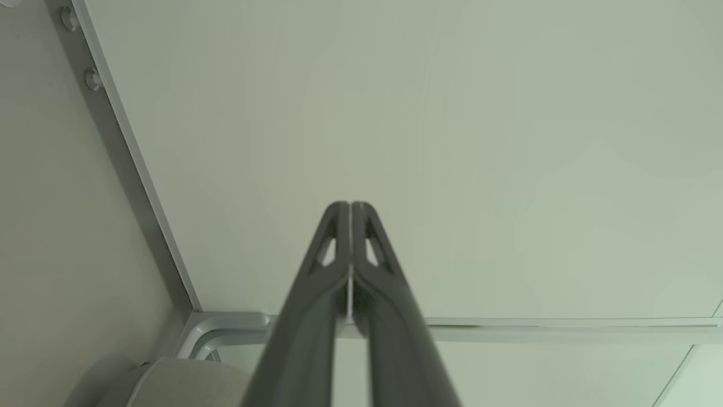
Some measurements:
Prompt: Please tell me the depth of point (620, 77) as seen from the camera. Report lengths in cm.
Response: About 56.3cm.

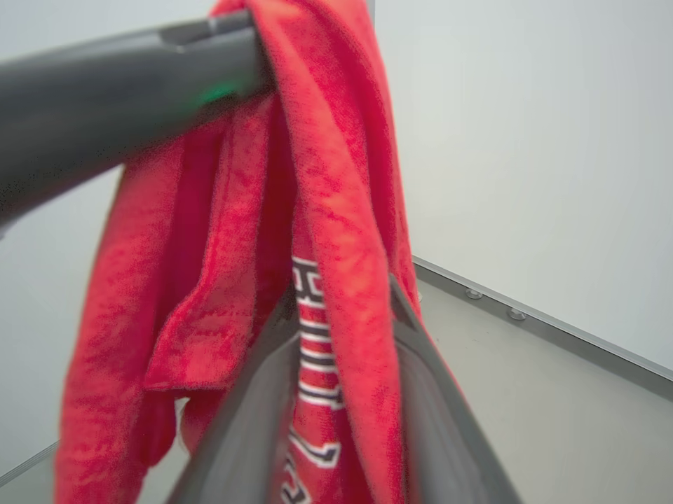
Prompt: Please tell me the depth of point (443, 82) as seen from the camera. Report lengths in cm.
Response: About 59.6cm.

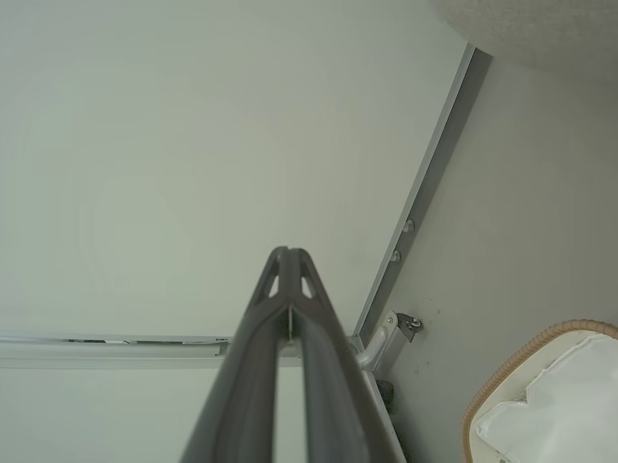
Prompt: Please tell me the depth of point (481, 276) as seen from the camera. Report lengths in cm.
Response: About 64.1cm.

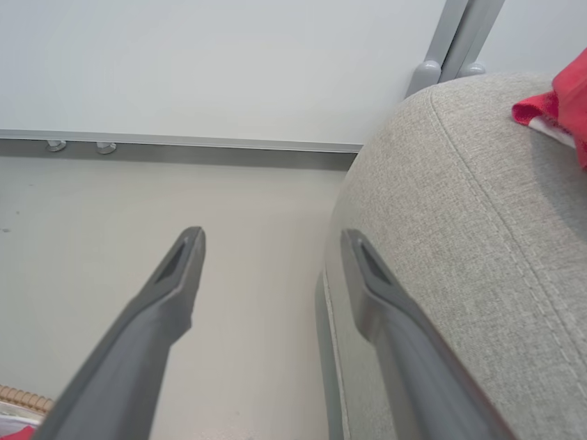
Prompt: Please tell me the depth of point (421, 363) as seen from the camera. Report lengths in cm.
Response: About 6.7cm.

